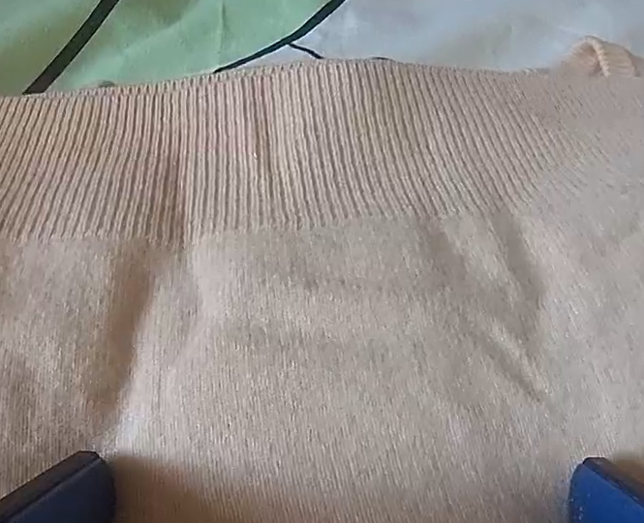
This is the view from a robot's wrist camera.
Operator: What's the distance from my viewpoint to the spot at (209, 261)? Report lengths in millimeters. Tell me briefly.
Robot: The range from the camera to the spot at (209, 261) is 175 millimeters.
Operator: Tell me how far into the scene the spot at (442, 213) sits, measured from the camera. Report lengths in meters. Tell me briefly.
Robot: Looking through the camera, the spot at (442, 213) is about 0.184 meters away.
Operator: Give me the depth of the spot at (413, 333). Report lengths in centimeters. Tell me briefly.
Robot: The spot at (413, 333) is at a depth of 16.1 centimeters.
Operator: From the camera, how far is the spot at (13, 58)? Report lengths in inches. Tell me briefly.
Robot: From where the picture was taken, the spot at (13, 58) is about 9.0 inches away.
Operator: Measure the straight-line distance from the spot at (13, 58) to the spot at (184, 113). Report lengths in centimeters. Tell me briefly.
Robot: As the crow flies, the spot at (13, 58) to the spot at (184, 113) is 7.5 centimeters.
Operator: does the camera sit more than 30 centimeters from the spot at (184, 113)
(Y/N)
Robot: N
